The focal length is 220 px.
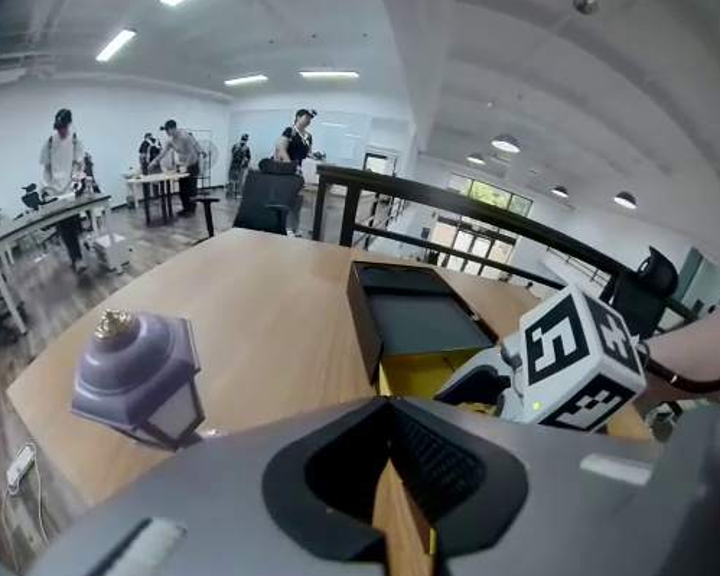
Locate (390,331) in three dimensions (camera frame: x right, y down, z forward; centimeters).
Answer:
(4.4, 6.5, 31.9)

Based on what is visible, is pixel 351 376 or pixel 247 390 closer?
pixel 247 390

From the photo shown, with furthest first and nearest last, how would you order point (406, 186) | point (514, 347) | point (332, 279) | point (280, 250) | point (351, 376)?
point (406, 186) > point (280, 250) > point (332, 279) > point (351, 376) > point (514, 347)

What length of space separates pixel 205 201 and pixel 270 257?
1224 mm

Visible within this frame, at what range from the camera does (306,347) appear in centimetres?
34.0

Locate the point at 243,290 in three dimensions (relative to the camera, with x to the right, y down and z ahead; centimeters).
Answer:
(-24.6, 0.5, 44.2)

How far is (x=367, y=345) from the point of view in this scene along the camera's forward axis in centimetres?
32.4

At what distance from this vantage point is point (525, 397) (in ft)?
0.35

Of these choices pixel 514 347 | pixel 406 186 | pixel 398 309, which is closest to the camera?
pixel 514 347

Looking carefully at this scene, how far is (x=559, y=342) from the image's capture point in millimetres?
101

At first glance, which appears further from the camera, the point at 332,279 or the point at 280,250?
the point at 280,250

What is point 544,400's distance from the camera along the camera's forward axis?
91 mm

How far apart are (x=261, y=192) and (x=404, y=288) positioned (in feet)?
5.97

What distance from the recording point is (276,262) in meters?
0.59

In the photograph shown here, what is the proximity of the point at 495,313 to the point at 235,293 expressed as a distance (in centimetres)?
66.9

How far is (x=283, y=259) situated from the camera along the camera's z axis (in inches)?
24.05

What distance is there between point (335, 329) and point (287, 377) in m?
0.13

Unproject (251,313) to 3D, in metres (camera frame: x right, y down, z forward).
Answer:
(-0.198, 0.046, 0.385)

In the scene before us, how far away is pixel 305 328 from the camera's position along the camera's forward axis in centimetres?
38.0

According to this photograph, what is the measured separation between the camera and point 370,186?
0.88 metres

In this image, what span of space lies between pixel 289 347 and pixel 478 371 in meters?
0.27

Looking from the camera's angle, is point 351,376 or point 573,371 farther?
point 351,376

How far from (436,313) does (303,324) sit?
239 millimetres
